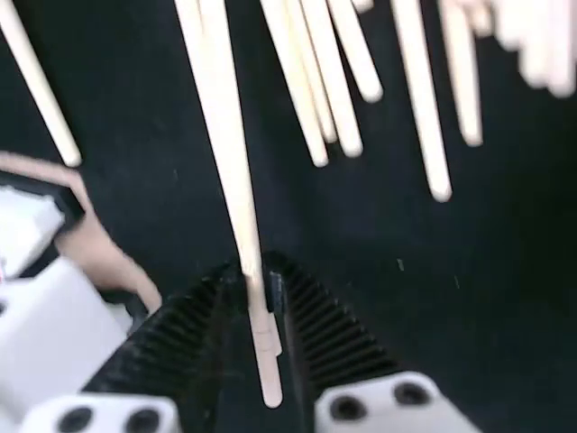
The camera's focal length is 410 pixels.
Input: So how far is the surface at (118, 115) from the surface at (555, 329), in mm? Tell me briefly.
Output: They're about 175 millimeters apart.
Input: How far is the surface at (399, 266) from where the picture was taken, in mm? Tell me briefly.
Output: I'd estimate 149 millimeters.
Input: Is the surface at (555, 329) out past 100 millimeters from the camera?
Output: yep
Input: What is the distance between the camera and the surface at (118, 115), in mm? Tell me briefly.
Output: 135 millimeters, roughly.
